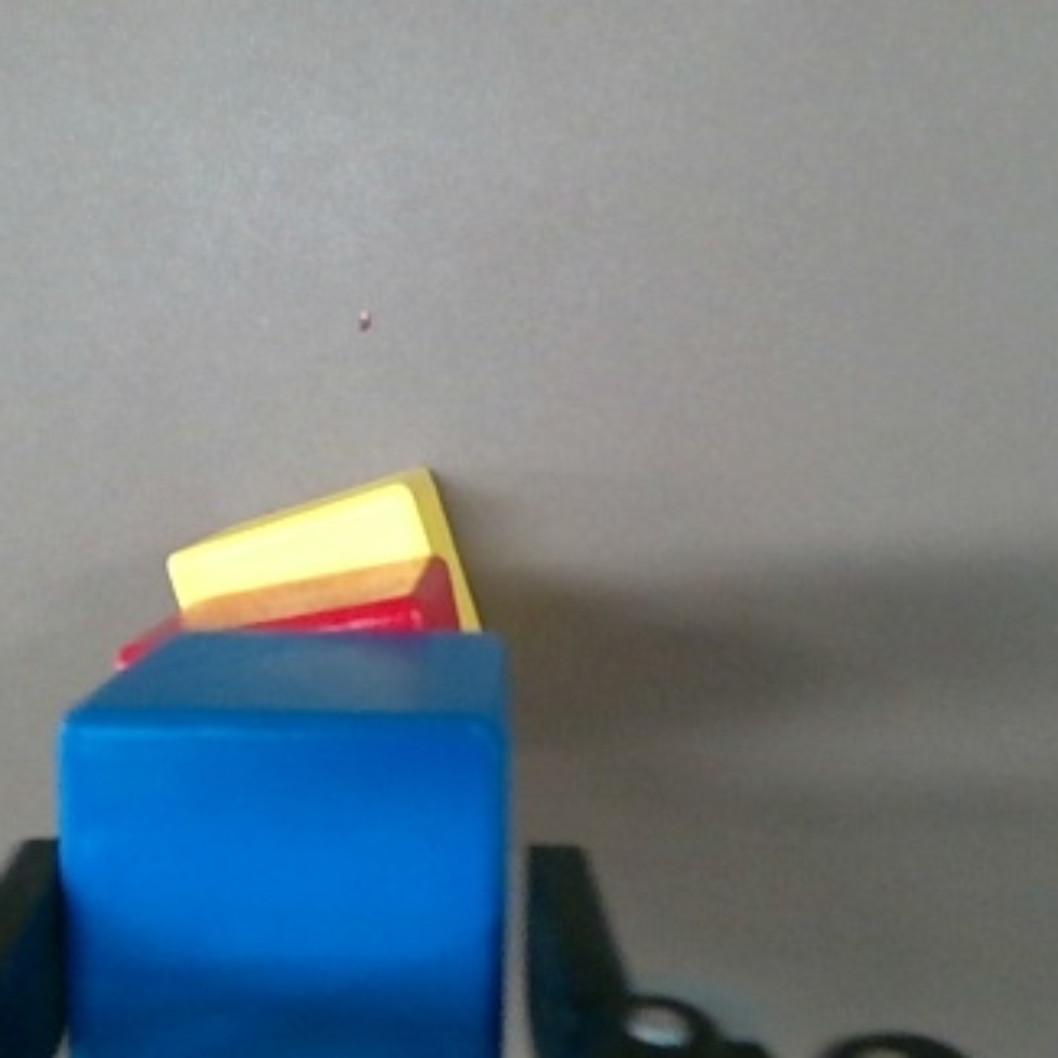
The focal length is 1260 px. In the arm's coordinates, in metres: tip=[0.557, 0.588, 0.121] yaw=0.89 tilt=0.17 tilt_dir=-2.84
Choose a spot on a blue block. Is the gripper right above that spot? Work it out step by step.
Blue block: at (284, 890)
Going straight down, the gripper lands at: (312, 912)
Error right in the image ≈ 0.001 m
Error up in the image ≈ 0.011 m
Image right, in the arm's axes = (cos(yaw), sin(yaw)) = (cos(0.89), sin(0.89)) = (0.629, 0.777)
Image up, in the arm's axes = (-sin(yaw), cos(yaw)) = (-0.777, 0.629)
Move = error right × image right + error up × image up = 0.001 × (0.629, 0.777) + 0.011 × (-0.777, 0.629) = (-0.008, 0.008) m
Target = tip + move = (0.557, 0.588) + (-0.008, 0.008) = (0.549, 0.596) m
Length of the move = √((-0.008)² + 0.008²) = 0.011 m
Lined up (within 0.02 m)? 0.011 < 0.02, so yes
